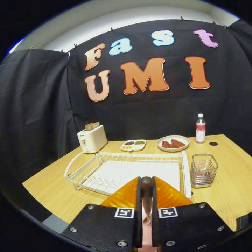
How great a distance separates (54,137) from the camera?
940 mm

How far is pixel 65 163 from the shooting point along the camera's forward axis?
1.900 ft

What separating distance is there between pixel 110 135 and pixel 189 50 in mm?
1018

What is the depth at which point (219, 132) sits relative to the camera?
2.040 feet

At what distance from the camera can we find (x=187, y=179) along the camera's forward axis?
0.190 meters

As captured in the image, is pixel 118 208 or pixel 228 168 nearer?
pixel 118 208

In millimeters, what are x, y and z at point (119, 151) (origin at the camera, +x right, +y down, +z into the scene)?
(-43, 169, 656)

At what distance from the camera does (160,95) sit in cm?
73.9

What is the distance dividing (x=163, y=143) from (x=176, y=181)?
13.91 inches

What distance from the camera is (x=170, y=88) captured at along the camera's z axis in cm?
69.9

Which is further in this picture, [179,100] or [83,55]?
[83,55]

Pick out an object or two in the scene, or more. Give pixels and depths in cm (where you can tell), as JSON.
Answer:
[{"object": "plate", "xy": [147, 241]}, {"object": "spoon", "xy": [146, 196], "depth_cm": 10.4}, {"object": "white dish rack", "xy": [114, 168], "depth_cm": 45.9}, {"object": "wooden table", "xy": [233, 189]}, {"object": "wire basket", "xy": [203, 169]}]

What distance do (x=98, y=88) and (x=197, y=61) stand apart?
0.814 meters

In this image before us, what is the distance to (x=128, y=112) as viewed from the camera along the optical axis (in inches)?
33.99

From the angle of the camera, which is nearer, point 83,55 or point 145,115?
point 145,115

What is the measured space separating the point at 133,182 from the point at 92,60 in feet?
3.719

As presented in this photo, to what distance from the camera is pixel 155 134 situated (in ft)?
2.692

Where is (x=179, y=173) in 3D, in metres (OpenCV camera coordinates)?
(0.182, 0.193, 0.336)
